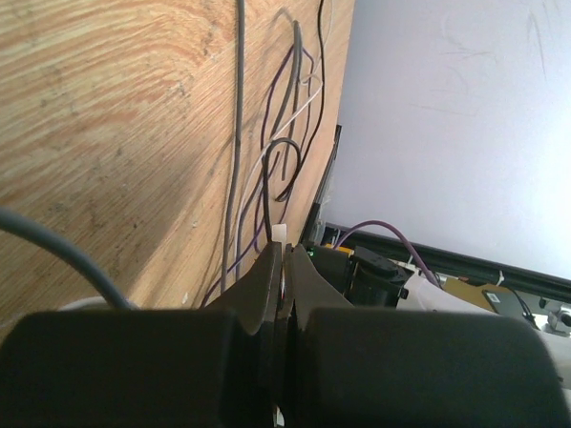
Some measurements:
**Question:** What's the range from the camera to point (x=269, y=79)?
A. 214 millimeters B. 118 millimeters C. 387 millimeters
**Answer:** A

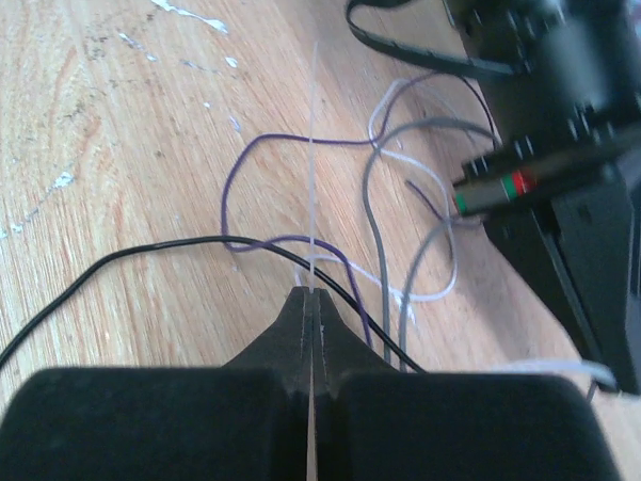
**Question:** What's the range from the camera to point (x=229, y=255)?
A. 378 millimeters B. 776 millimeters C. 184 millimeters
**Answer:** C

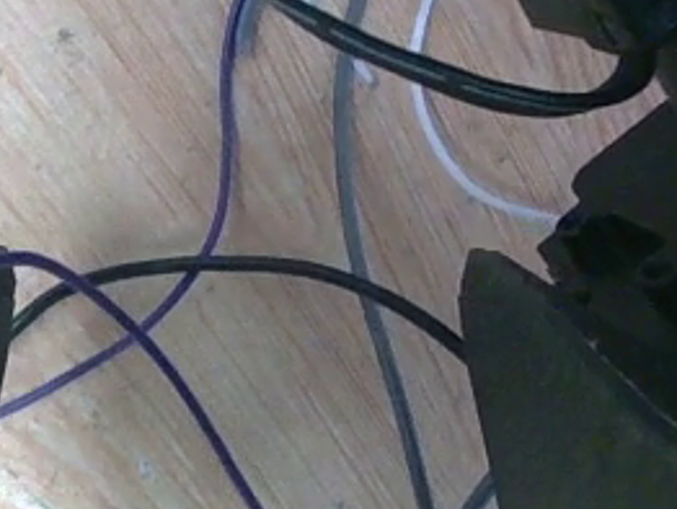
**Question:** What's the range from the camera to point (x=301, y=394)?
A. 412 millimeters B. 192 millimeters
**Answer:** B

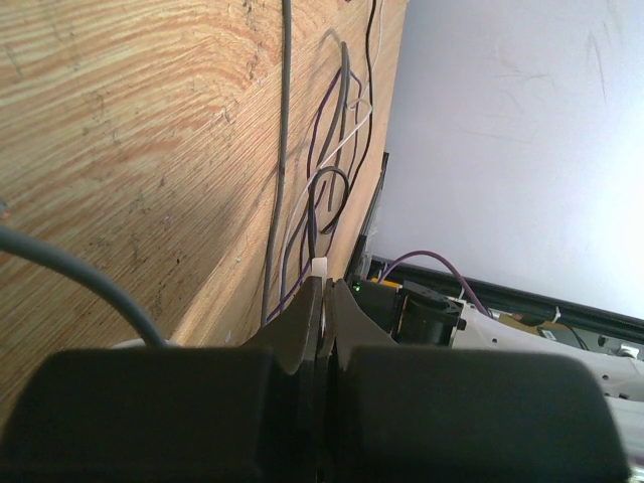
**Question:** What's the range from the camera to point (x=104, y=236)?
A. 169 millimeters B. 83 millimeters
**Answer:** B

